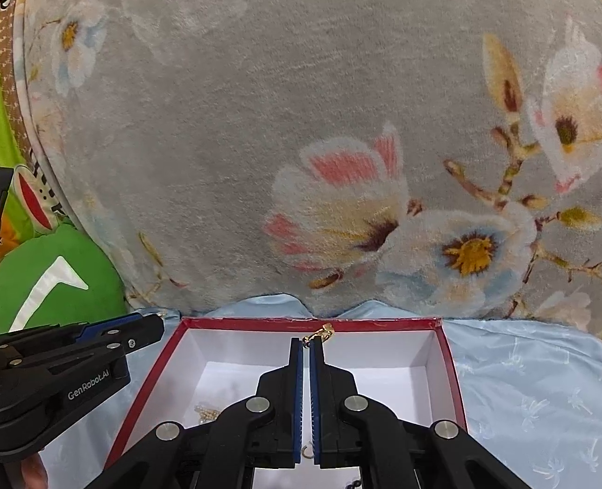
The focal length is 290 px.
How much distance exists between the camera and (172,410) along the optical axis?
0.30m

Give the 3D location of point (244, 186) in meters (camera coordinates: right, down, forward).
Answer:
(-0.066, -0.069, 0.334)

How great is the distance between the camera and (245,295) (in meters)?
0.46

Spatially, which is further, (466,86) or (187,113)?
(187,113)

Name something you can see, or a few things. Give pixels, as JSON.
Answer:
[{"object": "small gold earring", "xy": [322, 334]}]

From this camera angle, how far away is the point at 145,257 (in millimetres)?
460

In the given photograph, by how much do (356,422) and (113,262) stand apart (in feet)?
2.01

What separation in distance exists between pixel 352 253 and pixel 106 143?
0.39 m

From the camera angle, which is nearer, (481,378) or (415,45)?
(415,45)

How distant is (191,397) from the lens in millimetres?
340

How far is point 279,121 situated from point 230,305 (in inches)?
12.33

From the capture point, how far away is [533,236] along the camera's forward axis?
27.1cm

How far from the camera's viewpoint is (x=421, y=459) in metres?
0.06

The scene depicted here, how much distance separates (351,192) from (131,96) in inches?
11.98

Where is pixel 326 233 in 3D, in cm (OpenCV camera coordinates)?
(3.0, -1.3, 34.7)

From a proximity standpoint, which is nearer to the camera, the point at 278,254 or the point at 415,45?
the point at 415,45

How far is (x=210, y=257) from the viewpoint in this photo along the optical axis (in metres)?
0.42

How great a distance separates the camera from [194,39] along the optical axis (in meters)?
0.24
